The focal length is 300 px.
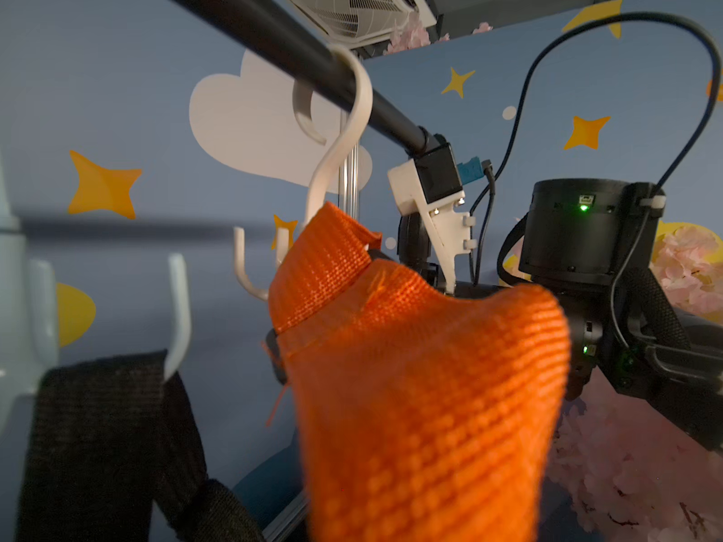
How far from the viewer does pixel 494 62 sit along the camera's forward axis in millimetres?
536

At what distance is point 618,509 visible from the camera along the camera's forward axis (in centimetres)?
32.2

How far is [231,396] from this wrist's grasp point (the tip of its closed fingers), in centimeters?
47.1

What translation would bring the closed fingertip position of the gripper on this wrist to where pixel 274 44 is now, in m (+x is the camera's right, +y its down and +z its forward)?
(-0.039, -0.137, 0.032)

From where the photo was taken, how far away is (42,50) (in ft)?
0.977

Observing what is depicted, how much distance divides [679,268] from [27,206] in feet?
2.486

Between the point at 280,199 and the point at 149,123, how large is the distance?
0.659 ft

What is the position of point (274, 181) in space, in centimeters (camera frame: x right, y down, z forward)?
(-14.2, -13.7, 52.6)

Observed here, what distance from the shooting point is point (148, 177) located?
1.224ft

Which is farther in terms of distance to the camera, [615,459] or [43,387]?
[615,459]

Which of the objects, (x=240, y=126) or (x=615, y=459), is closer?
(x=615, y=459)

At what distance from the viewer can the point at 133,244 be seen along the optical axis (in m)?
0.365

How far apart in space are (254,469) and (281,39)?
2.017 feet

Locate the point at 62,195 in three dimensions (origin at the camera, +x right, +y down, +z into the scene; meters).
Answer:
(-0.282, -0.066, 0.313)

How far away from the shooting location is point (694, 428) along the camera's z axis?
164mm

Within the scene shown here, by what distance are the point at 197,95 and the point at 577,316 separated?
473 mm

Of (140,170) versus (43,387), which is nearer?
(43,387)

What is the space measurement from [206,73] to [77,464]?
1.514 feet

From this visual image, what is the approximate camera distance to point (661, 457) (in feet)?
0.859

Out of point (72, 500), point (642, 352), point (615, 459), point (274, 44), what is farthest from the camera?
point (615, 459)

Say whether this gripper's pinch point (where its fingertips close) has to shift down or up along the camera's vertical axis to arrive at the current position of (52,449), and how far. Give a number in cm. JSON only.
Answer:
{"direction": "up", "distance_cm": 1.9}

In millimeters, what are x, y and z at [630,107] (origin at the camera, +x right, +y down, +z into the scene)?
(404, -229, 444)

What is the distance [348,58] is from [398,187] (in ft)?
0.298

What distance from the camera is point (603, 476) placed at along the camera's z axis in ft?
1.071

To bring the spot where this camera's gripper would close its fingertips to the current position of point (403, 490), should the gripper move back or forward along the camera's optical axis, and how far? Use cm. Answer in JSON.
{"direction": "back", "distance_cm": 4.3}

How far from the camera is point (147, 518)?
0.077 meters

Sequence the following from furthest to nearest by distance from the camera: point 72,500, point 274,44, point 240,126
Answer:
point 240,126, point 274,44, point 72,500
